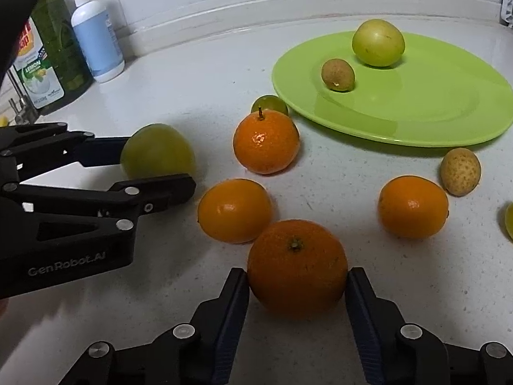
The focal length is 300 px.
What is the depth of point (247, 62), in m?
0.314
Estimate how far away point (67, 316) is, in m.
0.126
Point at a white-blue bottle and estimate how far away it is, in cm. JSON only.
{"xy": [90, 21], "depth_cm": 29.1}
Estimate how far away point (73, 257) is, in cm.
8.2
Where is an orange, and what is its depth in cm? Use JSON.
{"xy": [296, 263], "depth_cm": 10.3}
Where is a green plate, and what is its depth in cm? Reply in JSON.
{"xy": [443, 97], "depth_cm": 22.0}
